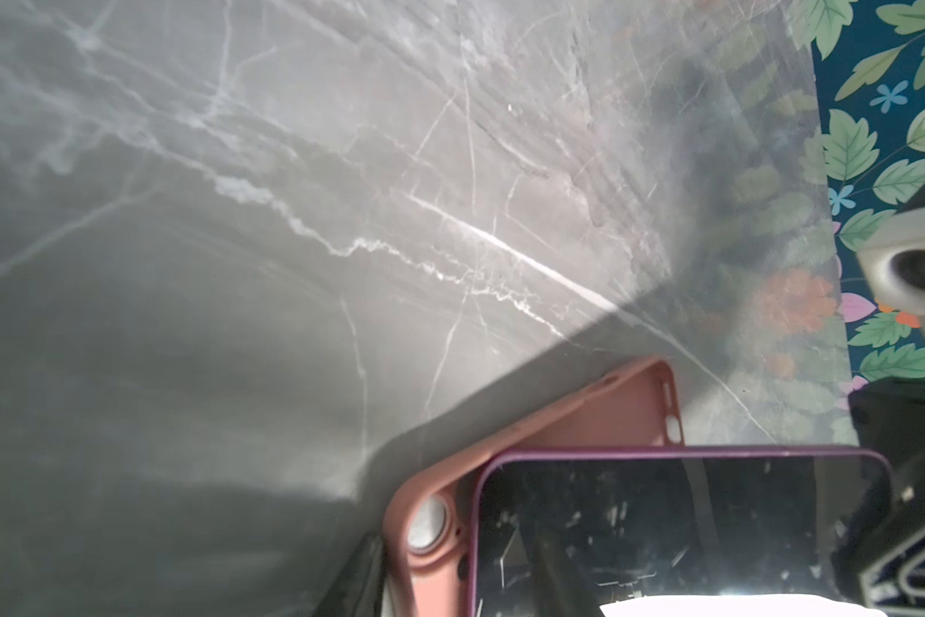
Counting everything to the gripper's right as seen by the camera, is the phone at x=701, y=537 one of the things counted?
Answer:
Yes.
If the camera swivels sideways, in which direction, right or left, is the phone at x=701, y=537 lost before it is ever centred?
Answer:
Left.
